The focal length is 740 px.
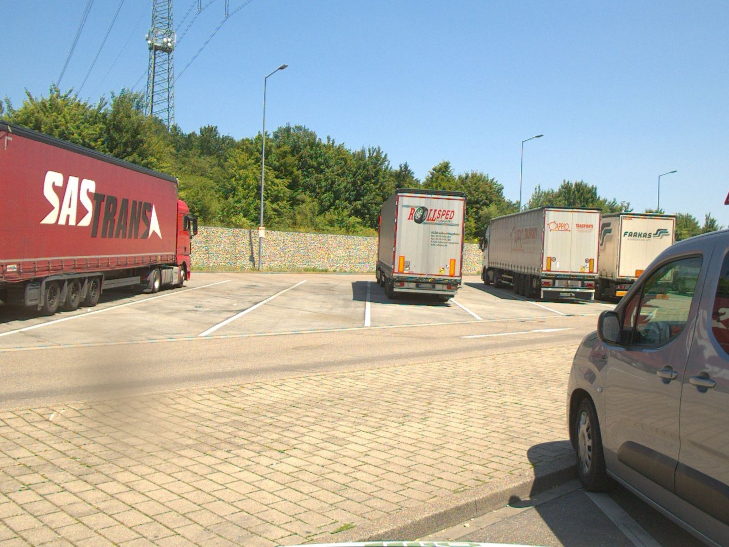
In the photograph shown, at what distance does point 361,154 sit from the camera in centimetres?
6008

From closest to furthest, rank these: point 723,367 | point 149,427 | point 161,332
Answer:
point 723,367
point 149,427
point 161,332

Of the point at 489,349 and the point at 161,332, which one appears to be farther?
the point at 161,332

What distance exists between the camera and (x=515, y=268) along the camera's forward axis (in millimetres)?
37474

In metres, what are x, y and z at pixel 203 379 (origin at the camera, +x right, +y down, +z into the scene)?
(-2.05, 1.29, 9.50)

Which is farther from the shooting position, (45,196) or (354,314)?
(354,314)

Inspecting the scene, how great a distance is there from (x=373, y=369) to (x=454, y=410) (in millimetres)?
2459

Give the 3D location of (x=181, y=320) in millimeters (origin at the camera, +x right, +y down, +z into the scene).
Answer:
(-4527, 1096, 18315)

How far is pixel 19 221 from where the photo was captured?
15.3 metres

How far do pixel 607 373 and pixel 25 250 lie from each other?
47.2 feet

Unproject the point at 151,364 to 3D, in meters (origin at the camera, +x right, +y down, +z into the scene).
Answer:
(-3.18, 1.30, 11.05)

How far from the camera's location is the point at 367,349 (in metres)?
13.3

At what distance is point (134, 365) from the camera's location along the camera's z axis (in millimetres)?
10940

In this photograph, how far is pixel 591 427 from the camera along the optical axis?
5.25m

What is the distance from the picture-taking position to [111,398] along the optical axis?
7.29m

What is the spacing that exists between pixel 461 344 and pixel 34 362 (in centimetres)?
757

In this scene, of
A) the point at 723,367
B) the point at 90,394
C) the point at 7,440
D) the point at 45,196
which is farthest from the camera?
the point at 45,196

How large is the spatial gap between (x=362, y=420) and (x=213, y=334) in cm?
980

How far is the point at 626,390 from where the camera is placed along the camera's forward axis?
15.1 feet

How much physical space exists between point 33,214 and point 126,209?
6.27 metres

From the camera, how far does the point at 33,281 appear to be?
16.7 meters

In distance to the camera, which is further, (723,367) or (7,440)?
(7,440)

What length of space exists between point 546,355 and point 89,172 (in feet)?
43.5
